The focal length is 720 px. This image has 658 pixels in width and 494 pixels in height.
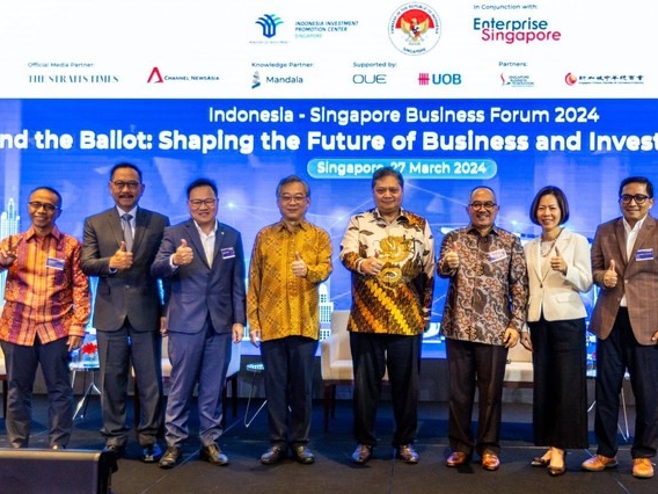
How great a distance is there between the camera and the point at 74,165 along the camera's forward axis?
5832 mm

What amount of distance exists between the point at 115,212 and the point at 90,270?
347mm

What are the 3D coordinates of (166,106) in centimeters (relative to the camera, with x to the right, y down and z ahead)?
(-130, -112, 575)

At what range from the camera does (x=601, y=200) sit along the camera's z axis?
5516 millimetres

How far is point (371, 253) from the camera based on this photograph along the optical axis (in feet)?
12.1

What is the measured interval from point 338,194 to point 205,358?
2.31 meters

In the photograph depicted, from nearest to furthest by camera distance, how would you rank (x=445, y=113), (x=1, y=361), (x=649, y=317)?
(x=649, y=317) < (x=1, y=361) < (x=445, y=113)

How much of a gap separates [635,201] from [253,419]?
2.90m

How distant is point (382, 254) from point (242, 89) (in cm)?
256

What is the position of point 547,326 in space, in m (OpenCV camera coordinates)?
(1.09, 0.39, 3.56)

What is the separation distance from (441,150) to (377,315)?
2.31 metres

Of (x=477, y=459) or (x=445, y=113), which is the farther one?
(x=445, y=113)

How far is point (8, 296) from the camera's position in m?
3.65

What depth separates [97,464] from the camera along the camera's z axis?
2646 mm

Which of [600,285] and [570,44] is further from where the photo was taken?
[570,44]

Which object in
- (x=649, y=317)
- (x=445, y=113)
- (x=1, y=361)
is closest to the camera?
(x=649, y=317)

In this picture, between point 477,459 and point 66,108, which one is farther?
point 66,108

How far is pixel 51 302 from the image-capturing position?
3622 millimetres

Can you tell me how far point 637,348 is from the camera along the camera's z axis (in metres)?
3.54

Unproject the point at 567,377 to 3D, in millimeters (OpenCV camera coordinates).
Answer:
(1176, 644, 3540)

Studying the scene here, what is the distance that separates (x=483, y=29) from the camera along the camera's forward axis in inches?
216

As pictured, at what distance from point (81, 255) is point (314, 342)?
1277 millimetres

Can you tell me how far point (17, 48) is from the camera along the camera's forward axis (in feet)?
18.9
